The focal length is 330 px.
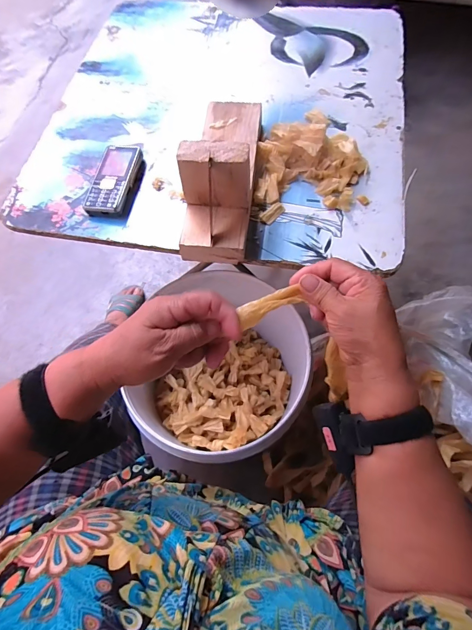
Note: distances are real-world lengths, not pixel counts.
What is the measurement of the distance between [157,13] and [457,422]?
1002mm

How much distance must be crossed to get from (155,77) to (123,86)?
0.060 m

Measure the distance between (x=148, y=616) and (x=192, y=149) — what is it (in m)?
0.411

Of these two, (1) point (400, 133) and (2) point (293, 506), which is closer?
(2) point (293, 506)

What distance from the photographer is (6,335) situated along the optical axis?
3.114 ft

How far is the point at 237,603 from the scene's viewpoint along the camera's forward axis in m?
0.217

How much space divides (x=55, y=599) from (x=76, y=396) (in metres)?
0.127

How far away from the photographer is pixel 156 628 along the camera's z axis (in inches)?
7.27

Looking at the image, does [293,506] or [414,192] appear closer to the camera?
[293,506]

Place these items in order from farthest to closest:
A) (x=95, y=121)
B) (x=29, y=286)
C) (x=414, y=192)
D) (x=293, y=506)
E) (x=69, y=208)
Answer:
(x=414, y=192) → (x=29, y=286) → (x=95, y=121) → (x=69, y=208) → (x=293, y=506)

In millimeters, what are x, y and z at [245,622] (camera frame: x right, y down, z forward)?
(6, 194, 206)

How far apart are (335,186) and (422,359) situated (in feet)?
1.435

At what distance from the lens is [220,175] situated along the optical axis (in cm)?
39.2

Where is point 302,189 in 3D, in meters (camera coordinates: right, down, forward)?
(0.097, -0.182, 0.491)

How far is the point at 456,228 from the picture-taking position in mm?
1121

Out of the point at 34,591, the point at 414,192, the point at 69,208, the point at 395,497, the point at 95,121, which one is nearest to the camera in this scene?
the point at 34,591

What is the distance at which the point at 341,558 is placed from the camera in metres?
0.342

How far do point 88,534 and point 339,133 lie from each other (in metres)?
0.583

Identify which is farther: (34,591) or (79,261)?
(79,261)

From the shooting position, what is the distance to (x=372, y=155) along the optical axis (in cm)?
50.8

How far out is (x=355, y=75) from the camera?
58.1 centimetres

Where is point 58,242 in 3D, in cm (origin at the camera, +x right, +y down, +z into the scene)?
(-57.8, -23.5, 109.1)

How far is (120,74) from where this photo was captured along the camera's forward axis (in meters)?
0.624
